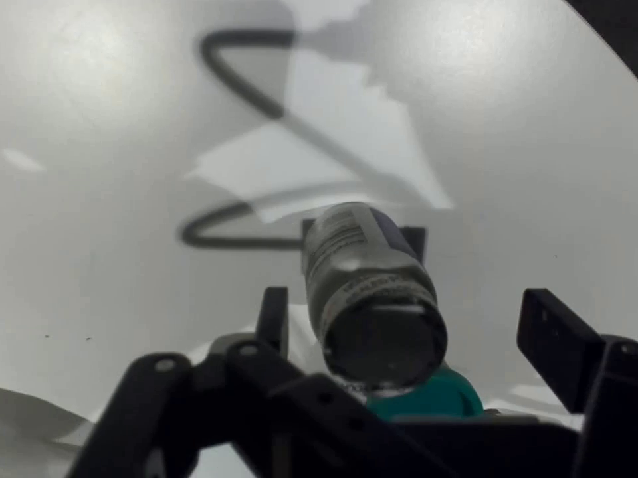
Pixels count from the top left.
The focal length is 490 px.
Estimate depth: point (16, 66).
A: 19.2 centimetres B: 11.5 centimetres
A
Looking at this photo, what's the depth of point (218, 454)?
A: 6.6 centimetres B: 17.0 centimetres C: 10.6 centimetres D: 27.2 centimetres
D
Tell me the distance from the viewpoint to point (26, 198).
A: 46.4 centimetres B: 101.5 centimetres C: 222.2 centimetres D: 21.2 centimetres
D
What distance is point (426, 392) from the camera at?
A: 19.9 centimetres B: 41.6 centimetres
A
